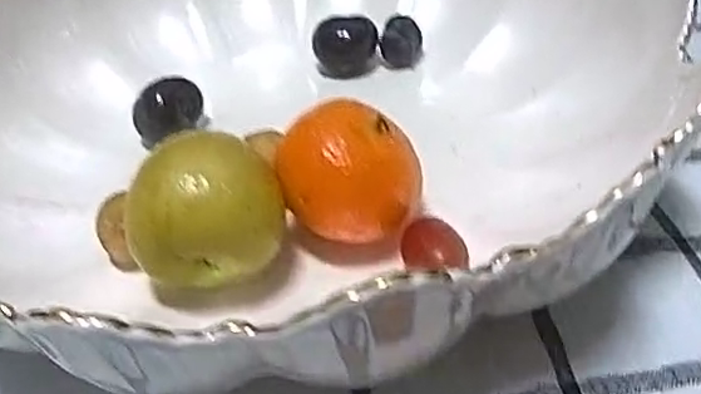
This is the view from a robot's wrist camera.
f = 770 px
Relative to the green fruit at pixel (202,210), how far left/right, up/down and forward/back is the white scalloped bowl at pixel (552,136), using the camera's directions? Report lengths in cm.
right by 10.9 cm; up by 3.5 cm; forward by 7.4 cm
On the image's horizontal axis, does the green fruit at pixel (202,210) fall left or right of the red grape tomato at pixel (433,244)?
left
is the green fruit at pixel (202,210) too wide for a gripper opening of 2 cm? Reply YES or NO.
YES
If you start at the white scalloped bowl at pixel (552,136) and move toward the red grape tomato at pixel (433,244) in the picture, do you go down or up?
down
